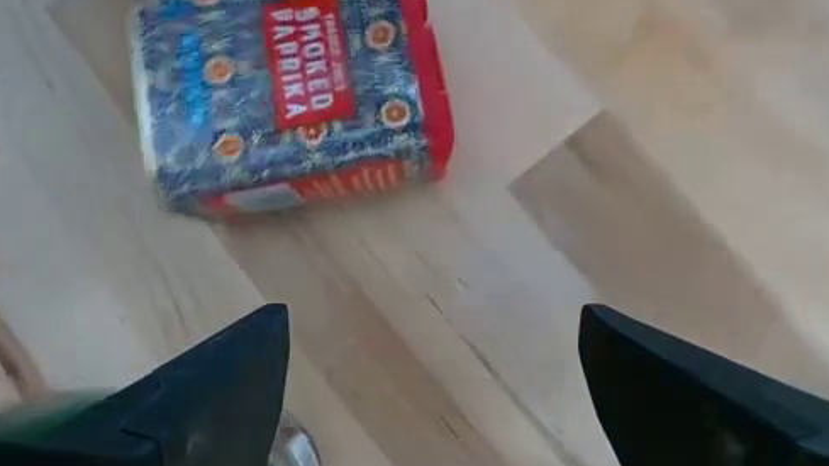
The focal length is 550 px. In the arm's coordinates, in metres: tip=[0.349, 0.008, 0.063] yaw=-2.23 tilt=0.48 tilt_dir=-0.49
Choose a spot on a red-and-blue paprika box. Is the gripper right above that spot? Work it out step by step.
Red-and-blue paprika box: at (290, 85)
Spot straight below the gripper: (434, 314)
Gap right in the picture ≈ -0.039 m
Gap up in the picture ≈ 0.061 m
Picture right, in the arm's axes = (cos(yaw), sin(yaw)) = (cos(-2.23), sin(-2.23)) = (-0.612, -0.790)
Picture up, in the arm's axes = (-sin(yaw), cos(yaw)) = (0.790, -0.612)
Move = gap right × picture right + gap up × picture up = -0.039 × (-0.612, -0.790) + 0.061 × (0.790, -0.612) = (0.072, -0.007) m
New position = tip + move = (0.349, 0.008) + (0.072, -0.007) = (0.421, 0.001) m
Length of the move = √(0.072² + (-0.007)²) = 0.072 m
Lined up (within 0.02 m)? 0.072 ≥ 0.02, so no
